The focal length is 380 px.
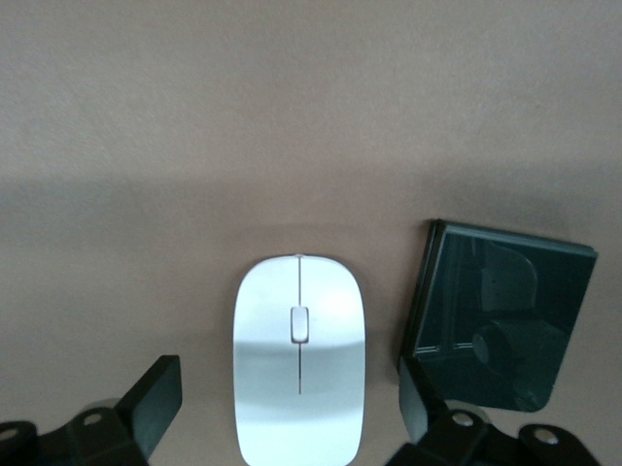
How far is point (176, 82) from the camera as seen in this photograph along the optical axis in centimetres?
15.5

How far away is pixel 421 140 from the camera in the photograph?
164mm

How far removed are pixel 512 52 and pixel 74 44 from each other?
7.14 inches

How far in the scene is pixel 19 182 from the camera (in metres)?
0.160

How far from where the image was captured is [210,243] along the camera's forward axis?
0.554 feet

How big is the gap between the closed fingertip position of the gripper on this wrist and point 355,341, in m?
0.035

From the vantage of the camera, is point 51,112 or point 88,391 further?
point 88,391

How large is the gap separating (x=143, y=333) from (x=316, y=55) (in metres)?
0.147

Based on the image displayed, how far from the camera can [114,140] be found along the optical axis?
158 mm

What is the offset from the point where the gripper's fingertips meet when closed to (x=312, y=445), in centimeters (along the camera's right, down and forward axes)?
(1.0, 2.9, 0.1)

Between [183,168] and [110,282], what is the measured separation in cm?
6.2

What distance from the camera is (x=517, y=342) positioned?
6.53 inches

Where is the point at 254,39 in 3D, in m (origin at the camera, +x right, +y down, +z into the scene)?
(-0.024, -0.081, 0.153)

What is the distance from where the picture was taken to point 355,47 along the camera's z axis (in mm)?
156

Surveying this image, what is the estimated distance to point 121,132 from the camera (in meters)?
0.158

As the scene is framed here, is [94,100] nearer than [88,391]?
Yes

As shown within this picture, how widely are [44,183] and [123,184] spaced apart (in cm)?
3.4

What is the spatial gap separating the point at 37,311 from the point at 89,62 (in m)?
0.113

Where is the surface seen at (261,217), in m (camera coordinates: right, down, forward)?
(-0.023, -0.009, 0.168)

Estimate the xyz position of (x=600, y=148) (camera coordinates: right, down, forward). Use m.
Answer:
(0.129, -0.040, 0.169)

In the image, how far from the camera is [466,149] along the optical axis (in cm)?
16.6

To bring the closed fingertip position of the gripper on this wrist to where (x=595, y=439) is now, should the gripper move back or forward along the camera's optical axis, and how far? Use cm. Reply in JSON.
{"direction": "forward", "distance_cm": 3.5}

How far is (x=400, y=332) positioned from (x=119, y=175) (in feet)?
0.480

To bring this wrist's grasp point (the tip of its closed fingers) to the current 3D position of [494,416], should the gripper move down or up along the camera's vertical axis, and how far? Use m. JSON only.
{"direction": "down", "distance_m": 0.030}
